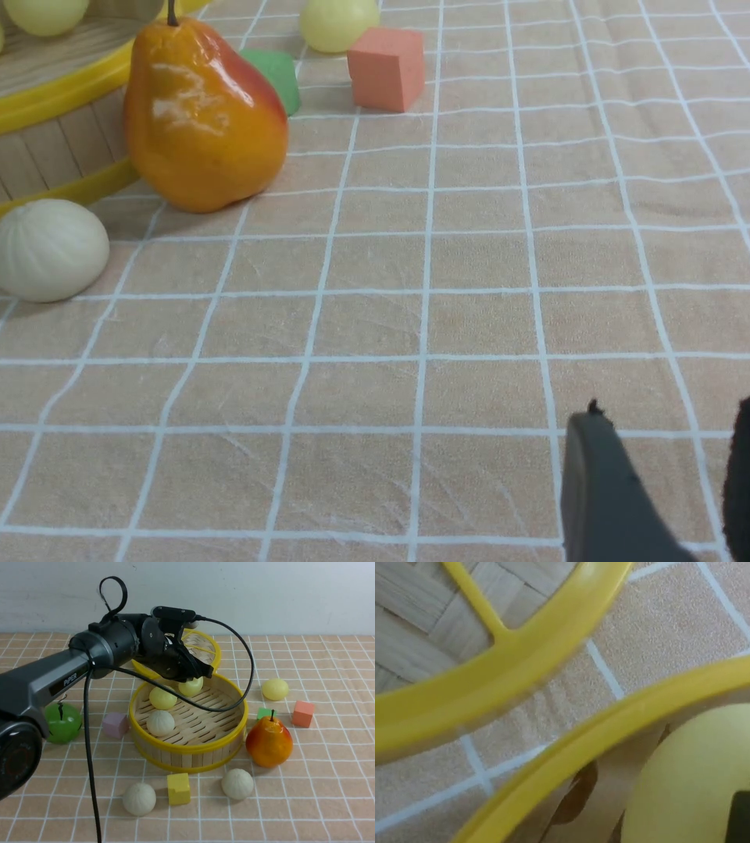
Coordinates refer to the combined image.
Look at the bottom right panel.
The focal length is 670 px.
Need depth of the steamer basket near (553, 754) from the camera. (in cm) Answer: 13.4 cm.
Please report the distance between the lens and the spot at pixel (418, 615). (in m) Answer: 0.179 m.
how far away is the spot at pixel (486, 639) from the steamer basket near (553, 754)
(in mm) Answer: 62 mm.
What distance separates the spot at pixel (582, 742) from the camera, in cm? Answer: 13.5 cm.
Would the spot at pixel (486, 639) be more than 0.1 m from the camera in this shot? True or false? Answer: True.
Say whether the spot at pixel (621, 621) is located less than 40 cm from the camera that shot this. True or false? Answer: True.
